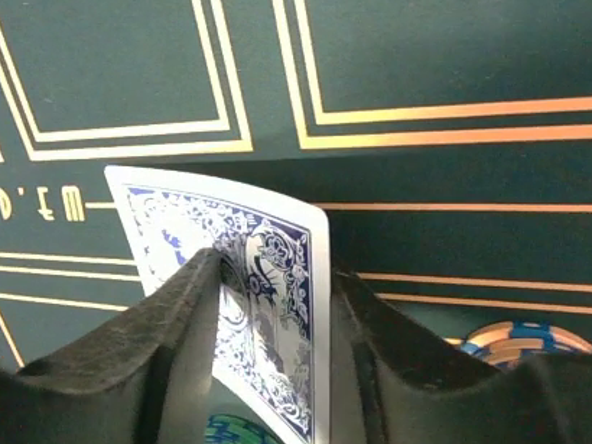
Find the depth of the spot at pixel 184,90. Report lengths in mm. About 143mm
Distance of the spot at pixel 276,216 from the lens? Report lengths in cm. About 12.2cm
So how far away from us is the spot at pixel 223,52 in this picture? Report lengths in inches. About 5.3in
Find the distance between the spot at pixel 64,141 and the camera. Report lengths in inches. About 6.5in
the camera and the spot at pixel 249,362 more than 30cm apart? No
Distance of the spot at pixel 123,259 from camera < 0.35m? Yes
